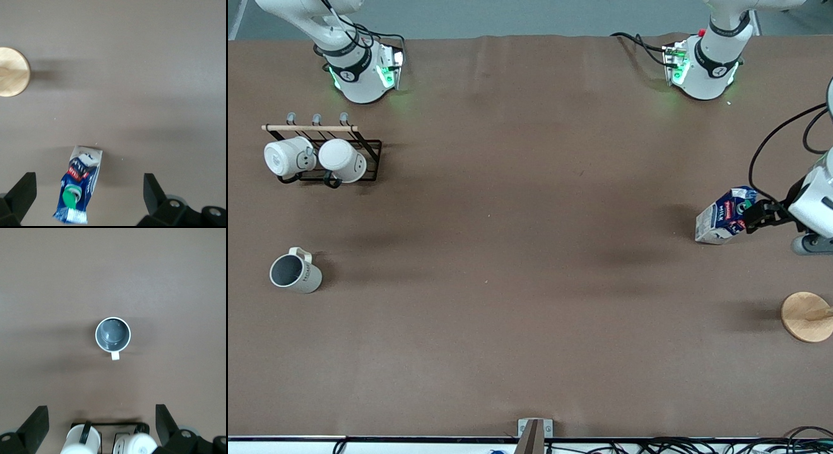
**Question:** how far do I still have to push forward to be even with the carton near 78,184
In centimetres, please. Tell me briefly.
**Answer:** Roughly 15.0 centimeters ahead of the tips.

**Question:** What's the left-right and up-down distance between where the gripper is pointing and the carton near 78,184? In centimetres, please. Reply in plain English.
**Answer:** 2.9 centimeters to the left and 7.4 centimeters down to line up with the carton near 78,184.

